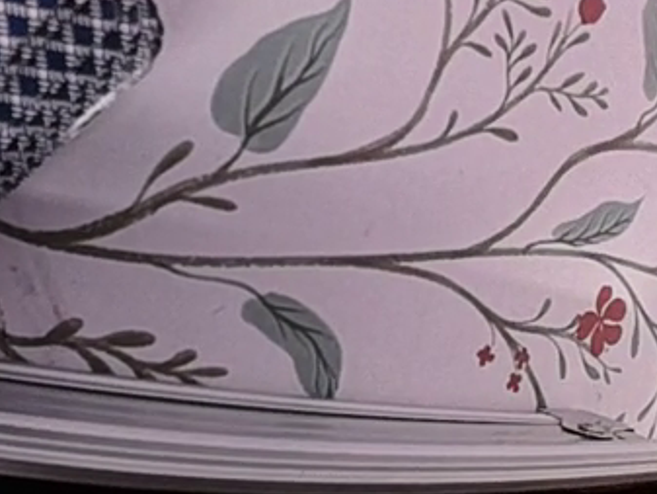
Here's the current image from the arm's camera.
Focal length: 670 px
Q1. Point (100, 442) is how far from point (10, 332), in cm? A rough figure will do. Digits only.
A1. 3

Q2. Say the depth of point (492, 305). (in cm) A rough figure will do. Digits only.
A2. 13

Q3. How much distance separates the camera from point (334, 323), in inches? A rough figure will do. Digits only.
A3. 4

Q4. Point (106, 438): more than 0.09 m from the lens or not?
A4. no

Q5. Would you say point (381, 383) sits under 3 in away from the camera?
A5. no

